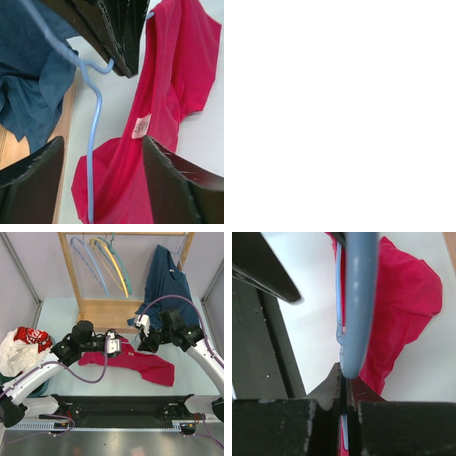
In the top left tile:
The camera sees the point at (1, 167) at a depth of 57.5 cm.
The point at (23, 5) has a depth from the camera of 38.6 cm.
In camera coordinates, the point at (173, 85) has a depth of 36.3 cm.
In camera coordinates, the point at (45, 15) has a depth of 38.9 cm.
